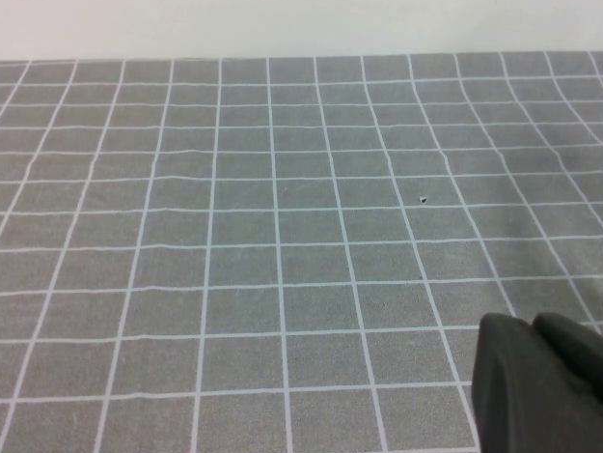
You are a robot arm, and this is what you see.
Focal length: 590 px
Could you tell me how far apart the surface at (82, 375) and the surface at (126, 189) really are?
160 mm
how far is it the surface at (392, 265) to the surface at (359, 271)
24 mm
How far into the scene is the surface at (561, 70), counting from the camera?
586 mm
Work out how far the surface at (490, 47) is from the camera's viewpoint.
601 mm
Please report the distance between the lens and the surface at (82, 375).
330 mm
What's the depth of the surface at (126, 189) in this frame?
445 mm
From where the camera is, is the surface at (392, 265) the more distant one compared to the surface at (246, 106)? Yes or no?
No
